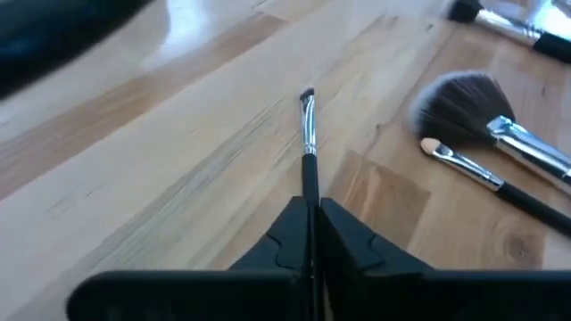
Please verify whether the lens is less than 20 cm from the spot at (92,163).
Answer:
Yes.
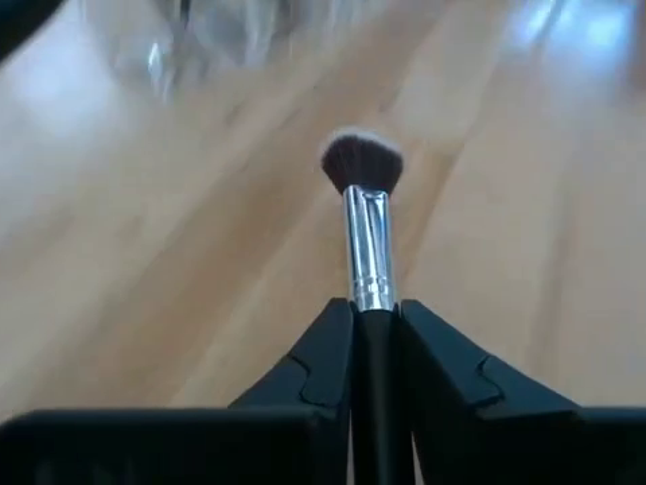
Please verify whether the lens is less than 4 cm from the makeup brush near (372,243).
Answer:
No.
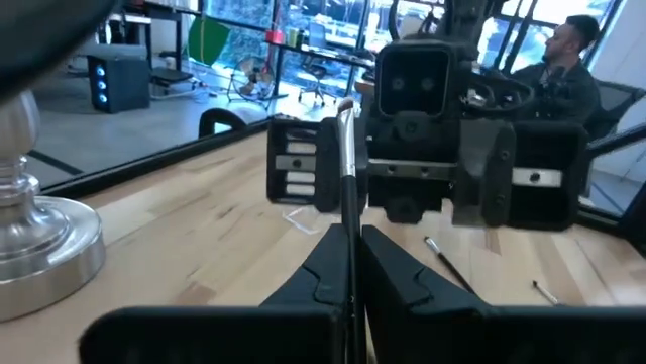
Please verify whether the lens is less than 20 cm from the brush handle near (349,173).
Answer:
Yes.
